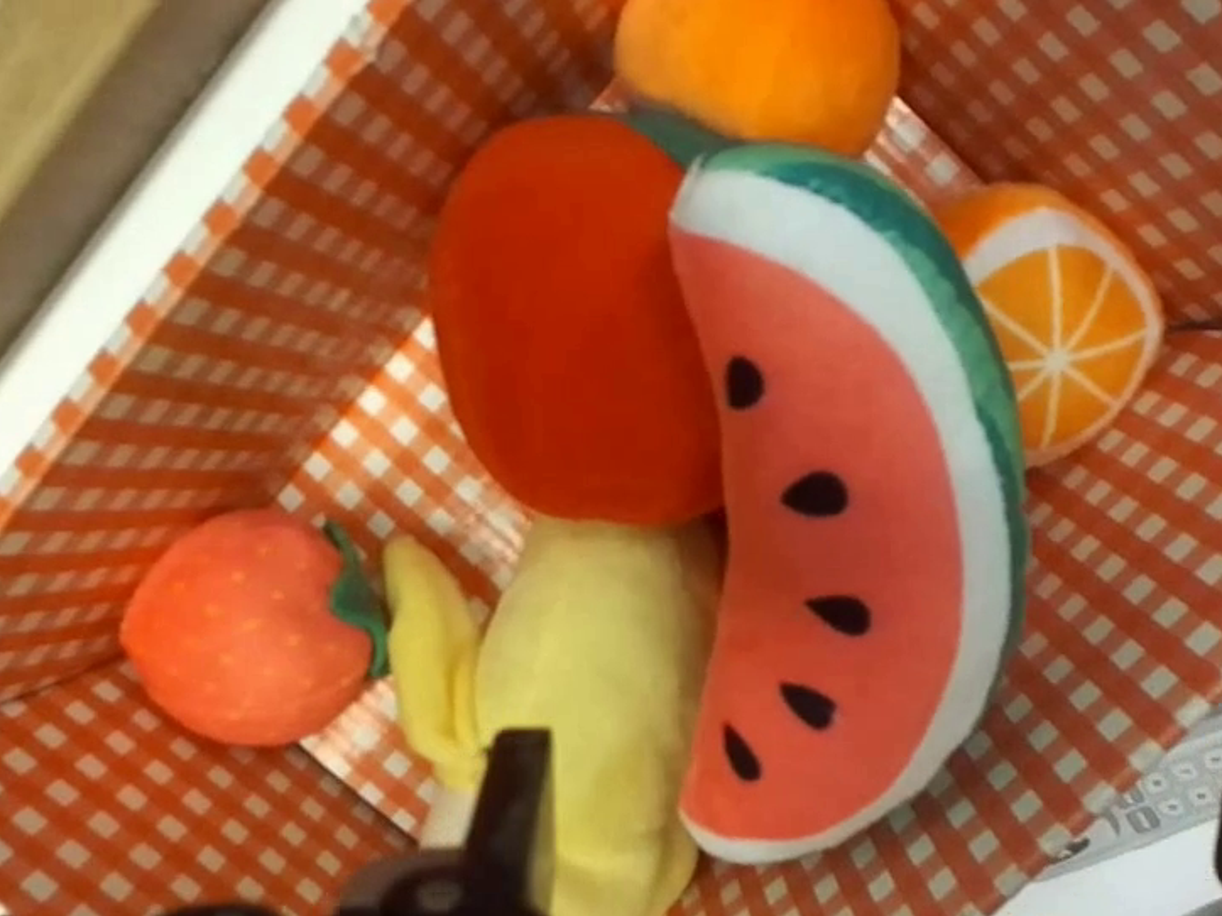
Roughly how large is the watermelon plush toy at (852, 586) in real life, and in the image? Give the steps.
True span ≈ 12.1 cm
Opposite edges: (845, 161), (857, 830)
Span in the image = sqrt((857 - 845)^2 + (830 - 161)^2) = 669 px
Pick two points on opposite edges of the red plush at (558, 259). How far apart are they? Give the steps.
True span ≈ 7.5 cm
Opposite edges: (539, 118), (595, 518)
Span in the image = sqrt((595 - 539)^2 + (518 - 118)^2) = 404 px
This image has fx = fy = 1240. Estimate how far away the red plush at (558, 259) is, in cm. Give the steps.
Distance from the camera = focal length * true span / span in the image = 1240 * 7.5 / 404 = 23.0 cm
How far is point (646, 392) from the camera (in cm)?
22.6
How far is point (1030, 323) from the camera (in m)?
0.250
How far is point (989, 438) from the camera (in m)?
0.193
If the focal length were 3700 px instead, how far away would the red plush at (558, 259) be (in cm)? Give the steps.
Distance from the camera = focal length * true span / span in the image = 3700 * 7.5 / 404 = 68.7 cm
